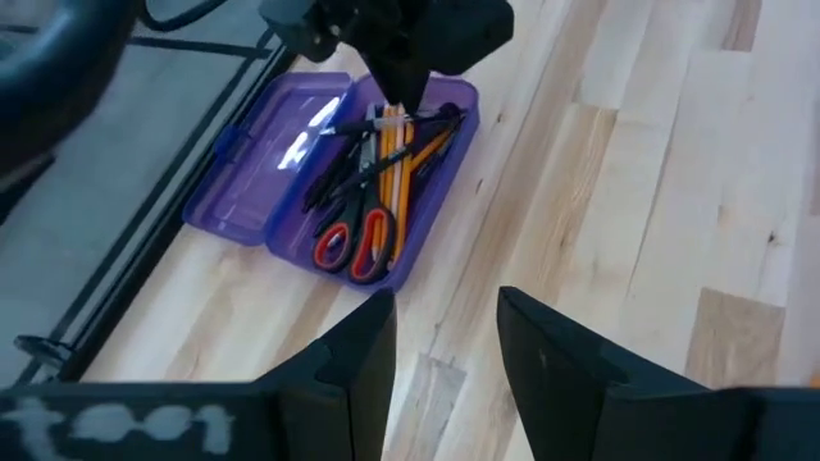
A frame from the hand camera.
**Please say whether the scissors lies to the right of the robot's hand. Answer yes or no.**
no

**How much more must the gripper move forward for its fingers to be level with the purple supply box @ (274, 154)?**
375 mm

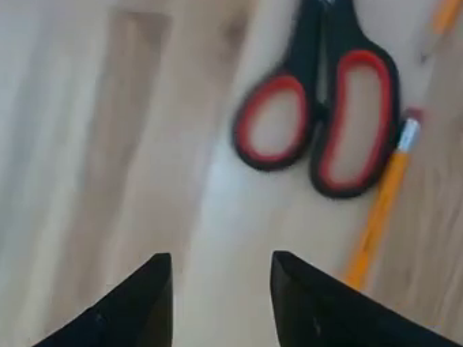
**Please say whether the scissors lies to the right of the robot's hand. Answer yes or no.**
yes

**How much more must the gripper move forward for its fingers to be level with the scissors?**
118 mm

